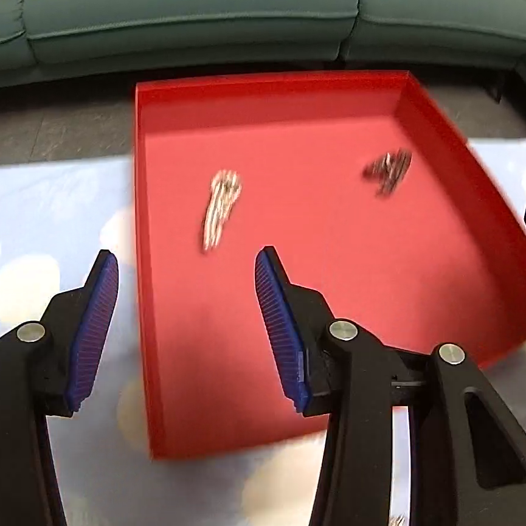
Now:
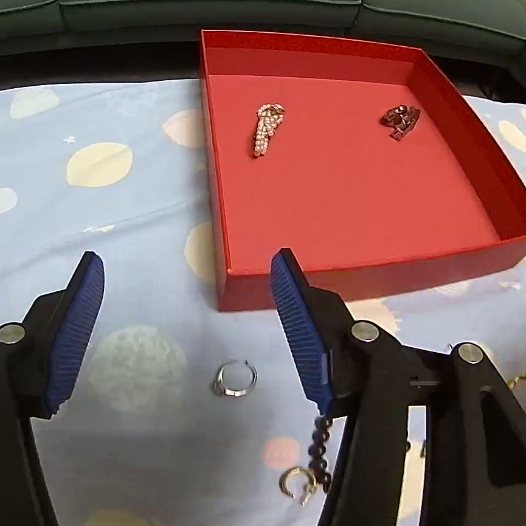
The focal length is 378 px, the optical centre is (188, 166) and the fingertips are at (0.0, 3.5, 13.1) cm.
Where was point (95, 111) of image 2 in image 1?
[26, 210]
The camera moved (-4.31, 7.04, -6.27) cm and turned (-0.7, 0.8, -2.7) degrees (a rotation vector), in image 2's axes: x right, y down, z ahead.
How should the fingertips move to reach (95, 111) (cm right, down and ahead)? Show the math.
Match in image 1: (26, 210)
Lens distortion: large, but it has little effect on this depth
With the camera's turn undone = (26, 210) rotated by (0.7, -0.8, 2.7) degrees = (18, 198)
Shift in y = 198 - 111 = 87 px
Pixels from centre = 198 - 166 = 32 px
Depth = (focal length * move down - pixels from centre * move ahead) / shift = (378 * 7.04 - 32 * (-6.27)) / 87 = (2661.12 - (-200.64)) / 87 = 2861.76 / 87 = 32.9 cm
Right of the camera ~ -8.3 cm
Down from the camera ~ -5.0 cm
From the fingertips = (right, down, depth) - fingertips = (-8.3, -5.0, 32.9) - (0.0, 3.5, 13.1) = (-8.3, -8.5, 19.8) cm
Between the fingers? no
